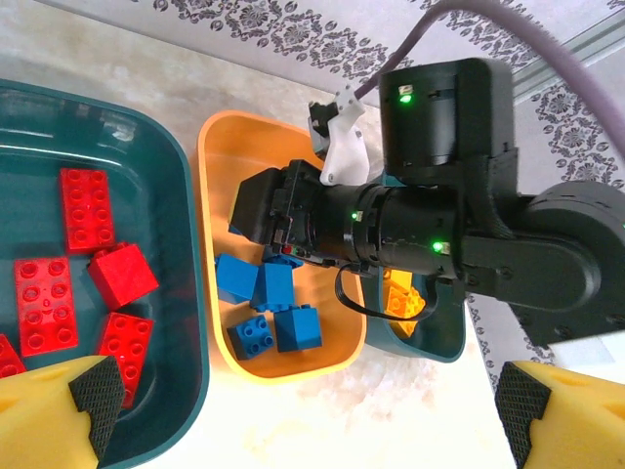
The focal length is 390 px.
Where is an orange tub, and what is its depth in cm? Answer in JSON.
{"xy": [239, 144], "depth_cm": 39.8}
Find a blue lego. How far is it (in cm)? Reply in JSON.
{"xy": [250, 336], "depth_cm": 34.0}
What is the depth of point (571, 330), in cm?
17.9
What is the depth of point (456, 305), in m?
0.501
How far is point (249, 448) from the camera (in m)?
0.337
